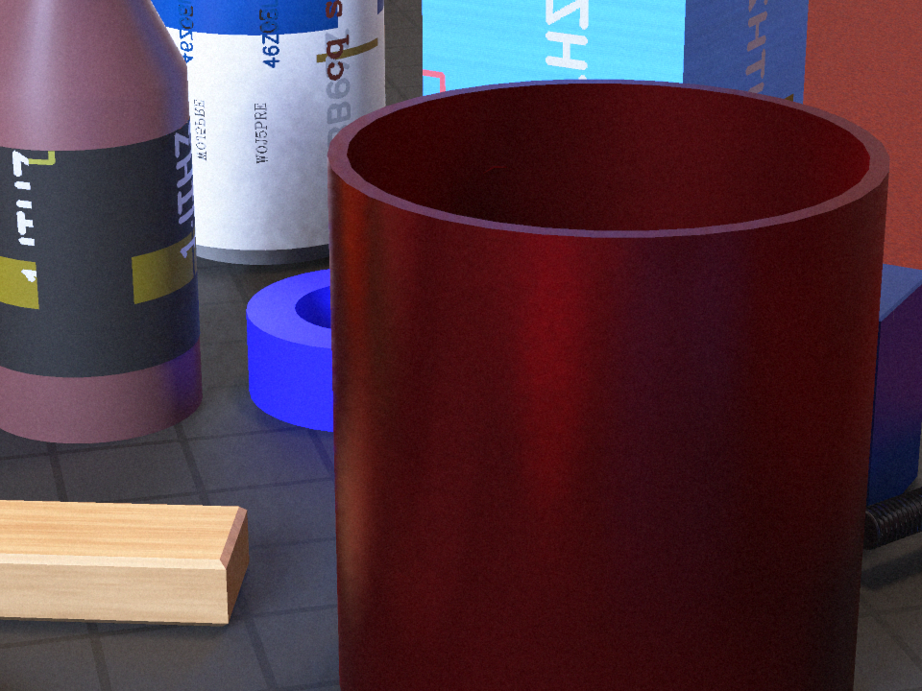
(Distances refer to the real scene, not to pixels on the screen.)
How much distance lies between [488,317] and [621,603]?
0.156ft

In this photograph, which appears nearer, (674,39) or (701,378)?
(701,378)

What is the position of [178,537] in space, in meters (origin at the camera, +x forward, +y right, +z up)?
(0.406, -0.050, -0.034)

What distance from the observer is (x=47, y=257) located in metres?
0.463

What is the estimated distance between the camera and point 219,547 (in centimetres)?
40.2

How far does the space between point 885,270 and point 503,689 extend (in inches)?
5.70

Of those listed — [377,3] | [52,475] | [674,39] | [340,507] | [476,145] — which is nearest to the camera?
[340,507]

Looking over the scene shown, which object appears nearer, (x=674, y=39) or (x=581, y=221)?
(x=581, y=221)

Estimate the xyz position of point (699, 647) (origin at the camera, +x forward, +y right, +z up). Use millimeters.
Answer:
(338, 35, -45)

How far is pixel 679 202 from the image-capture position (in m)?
0.395

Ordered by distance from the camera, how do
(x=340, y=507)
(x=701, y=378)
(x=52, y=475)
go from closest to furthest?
(x=701, y=378) → (x=340, y=507) → (x=52, y=475)

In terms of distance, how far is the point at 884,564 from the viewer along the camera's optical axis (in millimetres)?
425

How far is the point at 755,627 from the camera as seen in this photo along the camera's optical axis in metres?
0.341

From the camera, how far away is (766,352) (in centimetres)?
32.5

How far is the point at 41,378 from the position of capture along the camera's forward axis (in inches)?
18.65

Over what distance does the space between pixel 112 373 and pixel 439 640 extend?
0.151 m

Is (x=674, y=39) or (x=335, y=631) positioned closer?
(x=335, y=631)

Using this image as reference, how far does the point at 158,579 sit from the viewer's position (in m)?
0.399

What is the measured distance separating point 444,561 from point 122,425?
156mm

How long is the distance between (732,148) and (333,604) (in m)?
0.108

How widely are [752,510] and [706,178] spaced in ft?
0.258

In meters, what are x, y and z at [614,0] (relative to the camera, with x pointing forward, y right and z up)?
(0.502, 0.034, 0.076)

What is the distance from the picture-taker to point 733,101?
384 mm
